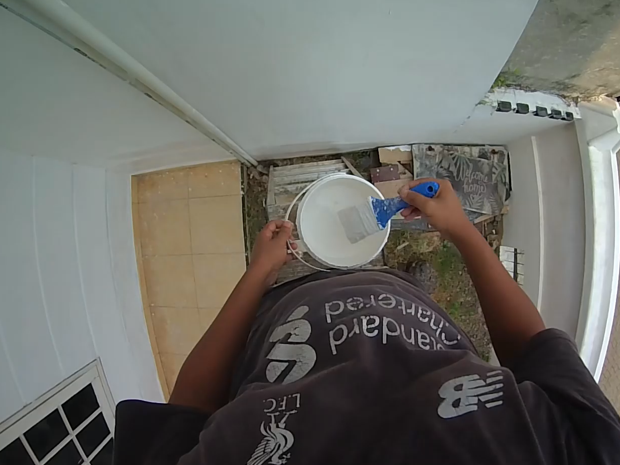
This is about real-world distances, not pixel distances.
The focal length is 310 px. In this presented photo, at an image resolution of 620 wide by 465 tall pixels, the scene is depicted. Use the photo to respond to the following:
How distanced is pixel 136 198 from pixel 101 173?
0.436m

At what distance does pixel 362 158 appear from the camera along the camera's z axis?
2195 millimetres

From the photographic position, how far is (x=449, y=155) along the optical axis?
196.3 cm

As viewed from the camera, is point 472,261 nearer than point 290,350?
No

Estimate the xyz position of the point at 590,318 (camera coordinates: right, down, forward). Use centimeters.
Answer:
(154.6, 49.5, 113.2)

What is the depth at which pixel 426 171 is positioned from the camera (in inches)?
78.31

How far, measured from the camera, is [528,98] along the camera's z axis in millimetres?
1117

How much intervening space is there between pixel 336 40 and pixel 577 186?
4.942 ft

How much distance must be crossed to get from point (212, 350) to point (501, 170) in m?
2.286

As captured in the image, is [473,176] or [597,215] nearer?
[597,215]

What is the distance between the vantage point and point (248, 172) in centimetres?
214.1

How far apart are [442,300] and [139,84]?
2.212m

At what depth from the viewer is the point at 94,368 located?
4.736ft

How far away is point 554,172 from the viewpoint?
4.837 ft

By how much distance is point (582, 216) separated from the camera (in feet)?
3.964

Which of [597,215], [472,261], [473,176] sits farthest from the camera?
[473,176]

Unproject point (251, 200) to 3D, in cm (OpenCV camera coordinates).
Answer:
(-41.3, -22.1, 215.4)

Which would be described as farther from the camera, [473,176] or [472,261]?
[473,176]

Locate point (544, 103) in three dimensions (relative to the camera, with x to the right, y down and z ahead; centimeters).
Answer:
(116.3, -63.1, 110.8)

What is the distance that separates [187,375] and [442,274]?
79.90 inches

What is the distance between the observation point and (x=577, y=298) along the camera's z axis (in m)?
1.249

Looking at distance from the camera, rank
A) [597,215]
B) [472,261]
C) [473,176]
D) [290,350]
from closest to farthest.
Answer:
[290,350] < [472,261] < [597,215] < [473,176]

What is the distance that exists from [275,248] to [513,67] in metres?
1.180
